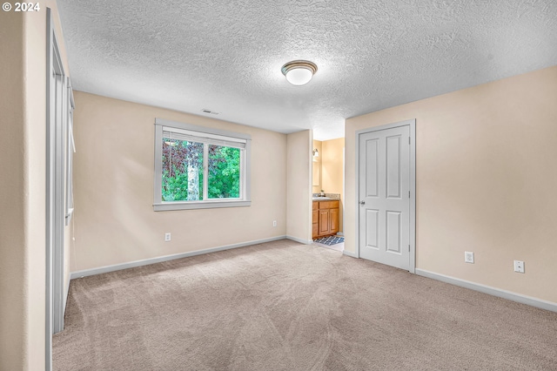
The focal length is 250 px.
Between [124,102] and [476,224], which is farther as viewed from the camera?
[124,102]

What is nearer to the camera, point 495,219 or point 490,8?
point 490,8

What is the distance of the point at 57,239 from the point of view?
6.10 ft

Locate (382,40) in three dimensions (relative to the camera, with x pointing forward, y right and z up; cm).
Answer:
(205, 85, 118)

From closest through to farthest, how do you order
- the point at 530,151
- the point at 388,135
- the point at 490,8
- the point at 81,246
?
the point at 490,8 → the point at 530,151 → the point at 81,246 → the point at 388,135

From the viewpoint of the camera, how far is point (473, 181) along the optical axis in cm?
292

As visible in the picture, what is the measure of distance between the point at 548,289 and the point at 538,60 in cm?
218

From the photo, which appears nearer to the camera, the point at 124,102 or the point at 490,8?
the point at 490,8

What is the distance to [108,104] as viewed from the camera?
11.1 ft

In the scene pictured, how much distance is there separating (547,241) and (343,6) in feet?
9.52

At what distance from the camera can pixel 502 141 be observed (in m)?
2.73

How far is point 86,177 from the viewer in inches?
126

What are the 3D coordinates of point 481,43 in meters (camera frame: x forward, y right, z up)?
(2.08, 1.68, 1.17)

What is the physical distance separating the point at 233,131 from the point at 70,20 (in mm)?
2916

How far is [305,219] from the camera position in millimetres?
5156

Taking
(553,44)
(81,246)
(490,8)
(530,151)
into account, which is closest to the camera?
(490,8)

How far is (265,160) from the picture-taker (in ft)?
17.0

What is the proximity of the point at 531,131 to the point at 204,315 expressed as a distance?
3688 millimetres

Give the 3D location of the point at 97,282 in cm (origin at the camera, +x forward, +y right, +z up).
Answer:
(301, -217, -116)

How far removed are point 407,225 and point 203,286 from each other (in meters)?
2.82

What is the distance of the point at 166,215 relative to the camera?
3889mm

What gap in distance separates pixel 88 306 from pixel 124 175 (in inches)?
68.1

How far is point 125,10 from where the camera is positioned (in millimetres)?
1736
